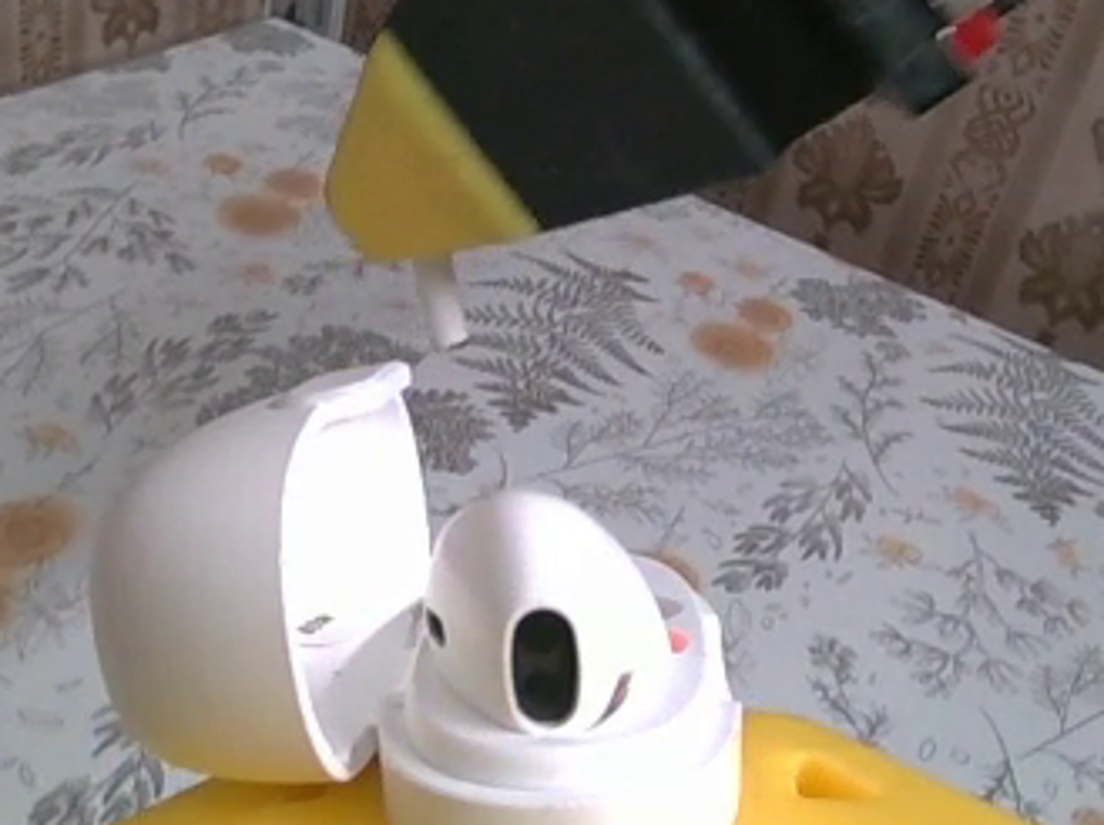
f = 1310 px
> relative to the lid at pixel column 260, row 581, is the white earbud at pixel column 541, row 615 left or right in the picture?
Right
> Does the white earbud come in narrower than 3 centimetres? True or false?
True
